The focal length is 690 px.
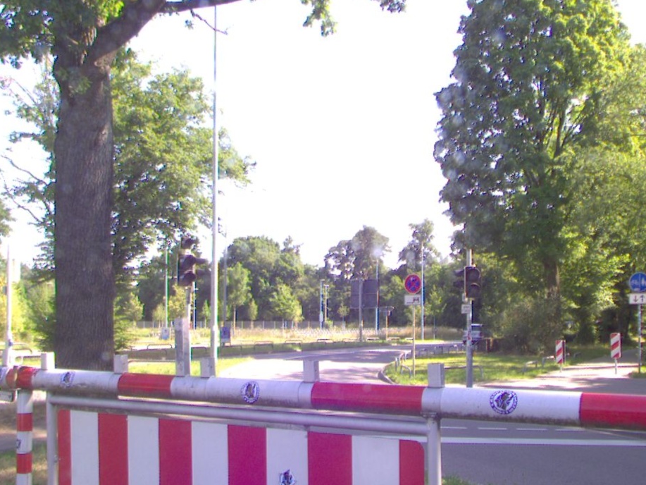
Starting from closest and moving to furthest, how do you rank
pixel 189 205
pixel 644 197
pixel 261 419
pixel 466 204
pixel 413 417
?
pixel 261 419 < pixel 413 417 < pixel 644 197 < pixel 189 205 < pixel 466 204

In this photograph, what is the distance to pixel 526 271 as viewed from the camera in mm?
43096

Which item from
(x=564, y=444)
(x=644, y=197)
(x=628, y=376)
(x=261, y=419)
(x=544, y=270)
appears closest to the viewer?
(x=564, y=444)

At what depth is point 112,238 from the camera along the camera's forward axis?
10.9 meters

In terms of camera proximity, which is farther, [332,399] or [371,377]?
[371,377]

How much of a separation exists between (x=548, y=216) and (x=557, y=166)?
2.35 meters

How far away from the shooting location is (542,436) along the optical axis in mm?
10588

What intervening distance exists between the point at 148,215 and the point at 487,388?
15.6m

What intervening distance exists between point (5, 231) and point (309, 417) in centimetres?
4692

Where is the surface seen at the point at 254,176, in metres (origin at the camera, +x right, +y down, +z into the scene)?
(-3.20, -2.94, 33.15)

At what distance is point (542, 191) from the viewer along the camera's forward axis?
32.9m

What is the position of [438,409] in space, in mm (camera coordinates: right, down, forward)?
(2404, 3329, 14117)

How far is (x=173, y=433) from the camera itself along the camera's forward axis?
8.38 meters

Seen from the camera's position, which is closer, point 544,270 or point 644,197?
point 644,197

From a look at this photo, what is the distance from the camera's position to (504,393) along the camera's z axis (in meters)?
17.4

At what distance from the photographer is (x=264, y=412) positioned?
1237 cm

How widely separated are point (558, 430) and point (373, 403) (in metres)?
4.43

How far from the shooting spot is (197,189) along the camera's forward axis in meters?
29.2

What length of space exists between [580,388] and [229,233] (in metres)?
20.4

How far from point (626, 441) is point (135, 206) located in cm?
2190

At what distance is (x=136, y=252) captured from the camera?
3064 cm

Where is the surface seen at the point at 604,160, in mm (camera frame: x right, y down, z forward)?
(11252, -3107, 28078)

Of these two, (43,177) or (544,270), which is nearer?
(43,177)
